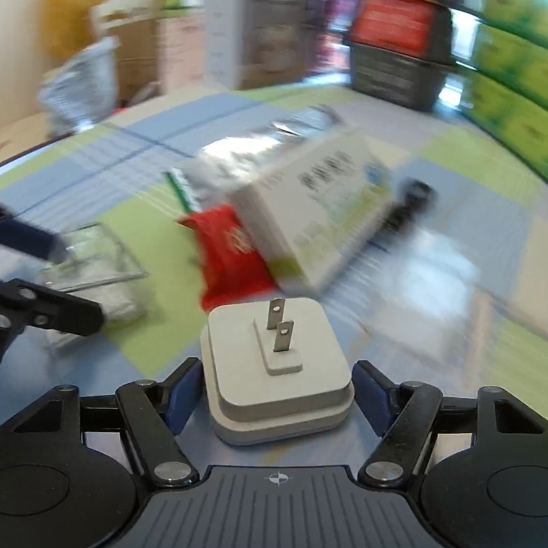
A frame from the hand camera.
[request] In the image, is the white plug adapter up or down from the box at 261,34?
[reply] down
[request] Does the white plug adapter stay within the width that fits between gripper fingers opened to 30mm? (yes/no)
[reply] no
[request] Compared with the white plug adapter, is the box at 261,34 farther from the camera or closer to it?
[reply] farther
